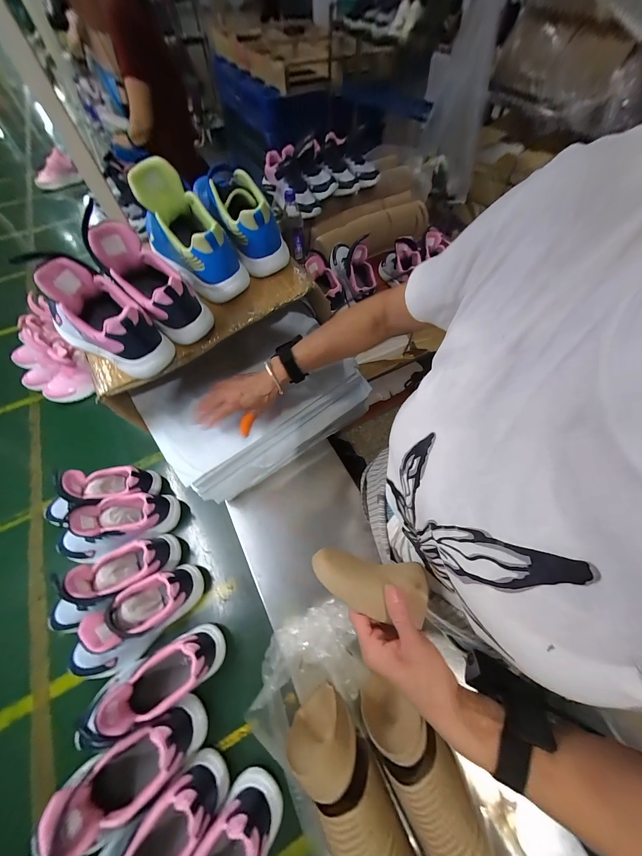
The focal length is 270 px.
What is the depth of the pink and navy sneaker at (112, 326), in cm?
37.6
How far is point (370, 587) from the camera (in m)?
0.299
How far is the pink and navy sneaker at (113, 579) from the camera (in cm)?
49.0
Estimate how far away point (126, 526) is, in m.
0.490
